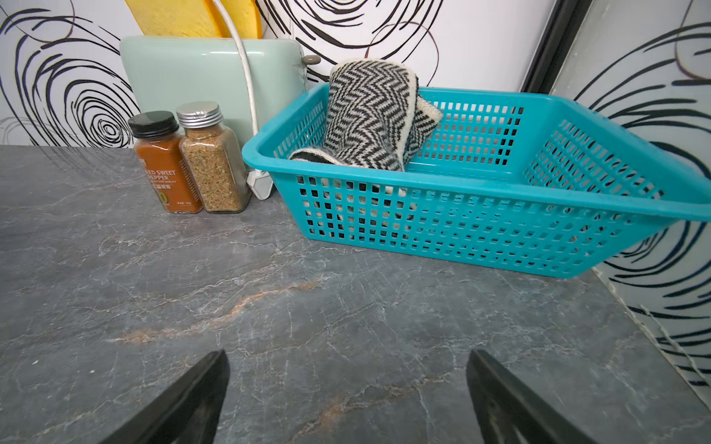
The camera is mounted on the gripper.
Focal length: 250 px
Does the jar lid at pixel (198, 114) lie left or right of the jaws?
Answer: left
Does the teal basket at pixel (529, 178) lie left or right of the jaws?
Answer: right
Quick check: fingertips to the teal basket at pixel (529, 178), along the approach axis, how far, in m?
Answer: about 0.282 m
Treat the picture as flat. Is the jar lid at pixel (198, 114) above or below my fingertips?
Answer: above
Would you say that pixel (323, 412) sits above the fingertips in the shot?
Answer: no
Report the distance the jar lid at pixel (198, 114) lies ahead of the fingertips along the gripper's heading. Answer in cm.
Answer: about 20.5 cm
